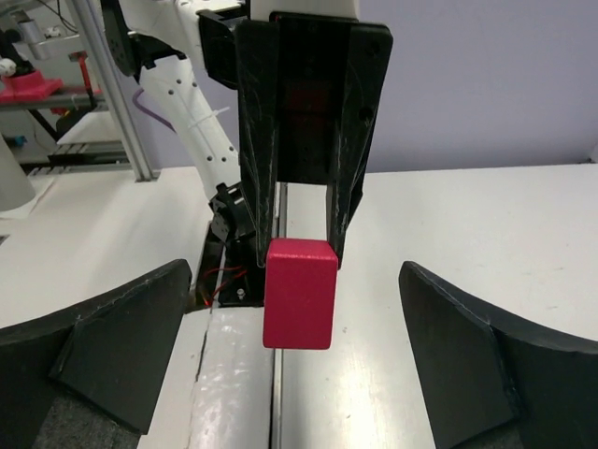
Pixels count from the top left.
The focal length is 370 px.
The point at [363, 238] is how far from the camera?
63.8 cm
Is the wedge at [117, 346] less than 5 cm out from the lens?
Nope
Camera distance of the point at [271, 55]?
18.5 cm
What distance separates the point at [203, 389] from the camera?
43.8 cm
